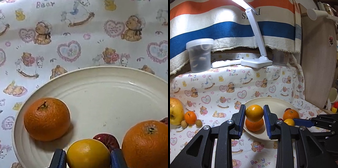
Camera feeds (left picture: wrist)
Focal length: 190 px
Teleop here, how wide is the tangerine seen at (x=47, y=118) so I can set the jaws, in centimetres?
Looks like 5.0 centimetres.
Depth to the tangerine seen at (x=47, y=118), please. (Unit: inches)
Around 7.1 inches.
